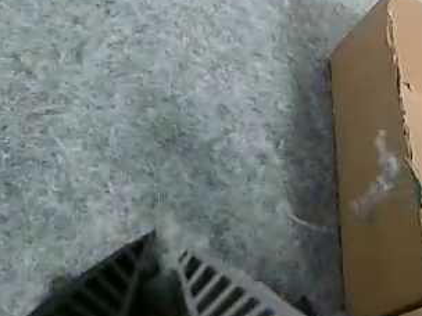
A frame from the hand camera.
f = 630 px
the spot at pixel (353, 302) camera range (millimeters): 250
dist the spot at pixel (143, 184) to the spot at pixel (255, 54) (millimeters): 101
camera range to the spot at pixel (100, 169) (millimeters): 232
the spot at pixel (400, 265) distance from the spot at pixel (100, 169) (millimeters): 116
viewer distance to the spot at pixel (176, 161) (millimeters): 250
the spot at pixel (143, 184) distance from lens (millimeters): 238
